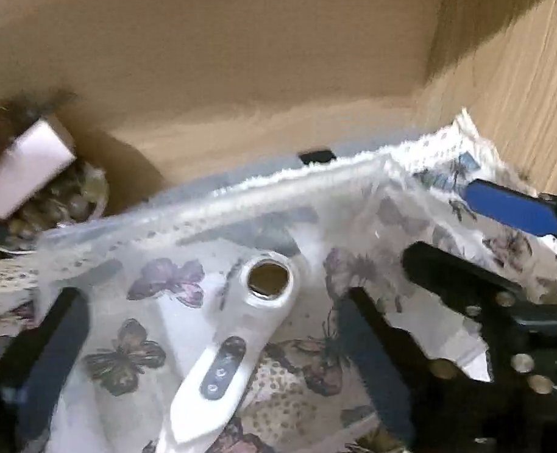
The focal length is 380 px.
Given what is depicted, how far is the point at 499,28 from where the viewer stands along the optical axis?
1.046ft

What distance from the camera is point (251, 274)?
23.0 cm

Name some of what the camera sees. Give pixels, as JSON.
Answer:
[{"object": "clear plastic bin", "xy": [214, 208]}]

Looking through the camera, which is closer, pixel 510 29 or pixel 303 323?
pixel 303 323

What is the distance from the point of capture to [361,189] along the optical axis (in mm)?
358

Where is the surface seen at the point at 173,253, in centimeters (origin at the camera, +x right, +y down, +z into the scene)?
(-7.9, 2.1, 27.6)

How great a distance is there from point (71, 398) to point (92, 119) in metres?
0.218

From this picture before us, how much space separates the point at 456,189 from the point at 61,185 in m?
0.385

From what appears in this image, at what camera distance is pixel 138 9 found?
233 millimetres

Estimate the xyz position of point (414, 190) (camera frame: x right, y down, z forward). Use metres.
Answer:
(0.143, -0.035, 0.372)

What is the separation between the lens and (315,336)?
0.807 feet

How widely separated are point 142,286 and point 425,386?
21.8 centimetres

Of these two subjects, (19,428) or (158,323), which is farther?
(158,323)

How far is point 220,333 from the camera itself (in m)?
0.216

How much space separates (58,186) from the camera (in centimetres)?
23.6

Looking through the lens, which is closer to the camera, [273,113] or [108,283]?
[108,283]

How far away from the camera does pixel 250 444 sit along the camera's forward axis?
0.190m
